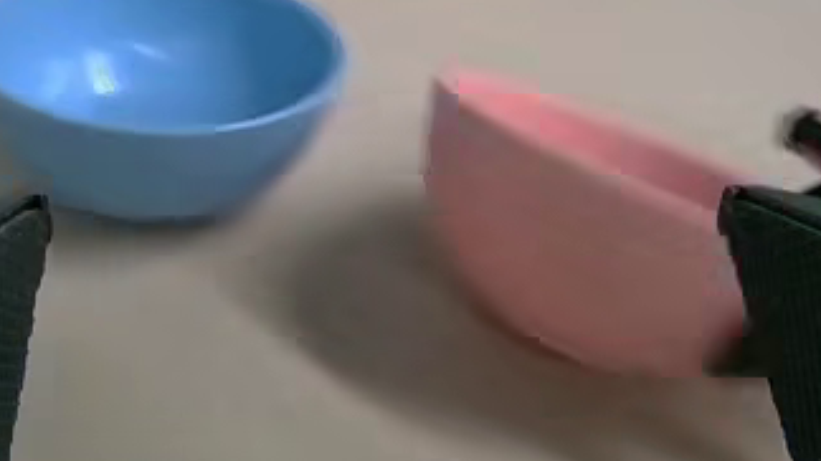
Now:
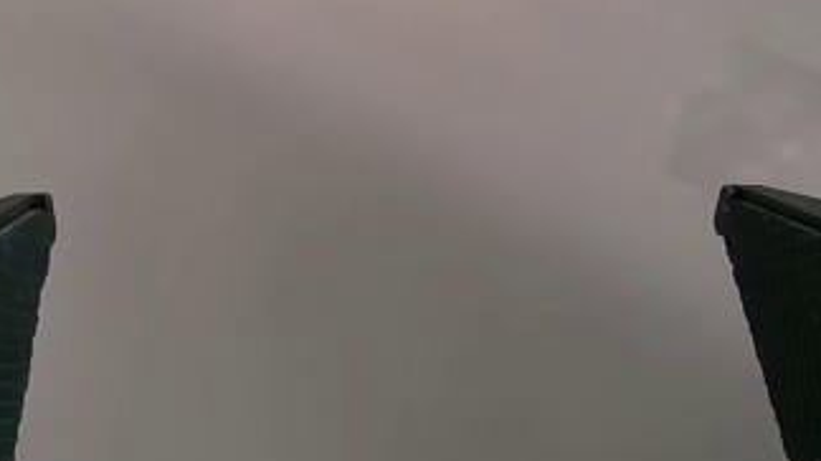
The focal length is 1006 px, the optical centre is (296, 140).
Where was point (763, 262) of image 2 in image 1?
on the gripper
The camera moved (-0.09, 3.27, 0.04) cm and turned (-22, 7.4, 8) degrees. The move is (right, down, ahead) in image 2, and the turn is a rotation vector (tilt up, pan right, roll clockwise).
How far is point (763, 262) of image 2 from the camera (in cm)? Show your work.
Match in image 1: it moves with the camera, so can't triangulate
Depth by eye ≈ 9.3 cm
